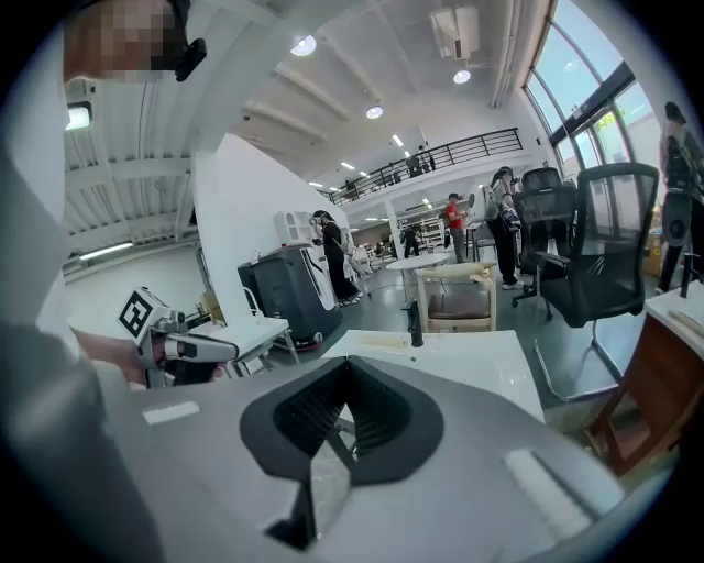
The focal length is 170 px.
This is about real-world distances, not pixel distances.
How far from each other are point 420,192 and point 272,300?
5.959 m

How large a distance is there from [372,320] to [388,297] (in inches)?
30.84

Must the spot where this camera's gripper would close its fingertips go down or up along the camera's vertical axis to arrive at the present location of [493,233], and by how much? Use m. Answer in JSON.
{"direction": "up", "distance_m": 0.573}

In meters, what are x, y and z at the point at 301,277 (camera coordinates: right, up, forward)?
(-0.478, -0.013, 1.693)

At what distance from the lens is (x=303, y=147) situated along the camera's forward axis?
5.392 m

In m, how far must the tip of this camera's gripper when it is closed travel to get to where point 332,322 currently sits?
1.876

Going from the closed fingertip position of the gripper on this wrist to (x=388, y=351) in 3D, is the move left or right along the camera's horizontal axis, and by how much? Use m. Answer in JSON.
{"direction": "right", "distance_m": 0.167}

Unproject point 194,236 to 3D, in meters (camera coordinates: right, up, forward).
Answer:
(-3.748, 0.963, 3.154)

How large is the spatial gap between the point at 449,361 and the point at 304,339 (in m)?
1.470

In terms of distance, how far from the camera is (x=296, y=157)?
18.682ft

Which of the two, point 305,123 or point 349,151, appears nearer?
point 305,123

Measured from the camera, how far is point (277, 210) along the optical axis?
121.98 inches

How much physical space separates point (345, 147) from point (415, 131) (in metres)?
2.656

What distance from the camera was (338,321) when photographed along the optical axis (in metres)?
1.995

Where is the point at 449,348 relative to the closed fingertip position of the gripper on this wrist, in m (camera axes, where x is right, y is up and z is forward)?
(0.362, -0.198, 0.399)

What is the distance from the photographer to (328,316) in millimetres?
1881

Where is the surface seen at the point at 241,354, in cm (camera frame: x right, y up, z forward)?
(-66.0, -48.6, 87.7)

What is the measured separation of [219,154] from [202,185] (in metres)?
1.541

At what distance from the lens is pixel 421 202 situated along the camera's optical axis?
227.50 inches

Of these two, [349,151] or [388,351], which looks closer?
[388,351]

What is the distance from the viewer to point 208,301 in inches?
83.90

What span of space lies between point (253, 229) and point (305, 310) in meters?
1.924

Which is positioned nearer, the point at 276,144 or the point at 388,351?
the point at 388,351

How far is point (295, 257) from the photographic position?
1.657 meters

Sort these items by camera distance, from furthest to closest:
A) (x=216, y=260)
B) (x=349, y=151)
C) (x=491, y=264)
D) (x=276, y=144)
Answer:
(x=349, y=151)
(x=276, y=144)
(x=216, y=260)
(x=491, y=264)

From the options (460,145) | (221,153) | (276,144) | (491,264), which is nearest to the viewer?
(491,264)

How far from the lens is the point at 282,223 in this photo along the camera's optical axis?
3.025 meters
